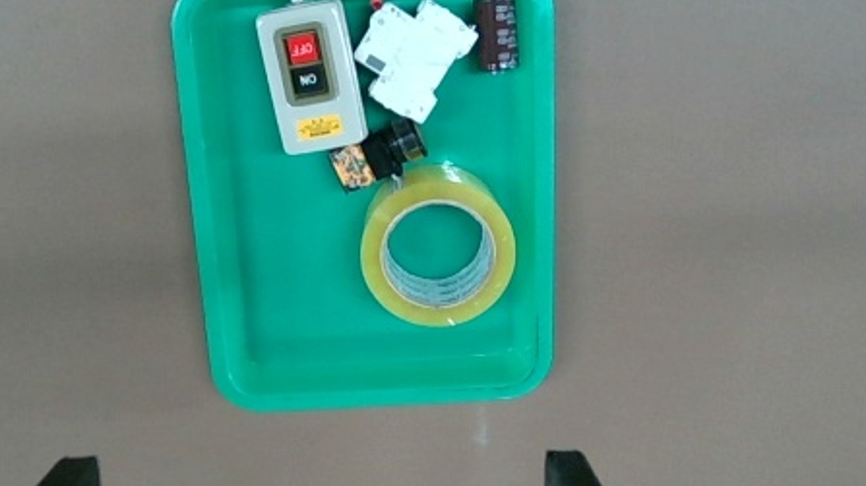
**So in this frame, is the gripper off to the right or the left of the switch box @ (307,78)?**
right

**Is the white breaker beyond a 920 millimeters straight-line reach from the fingertips of the gripper? Reply YES or NO.**
NO

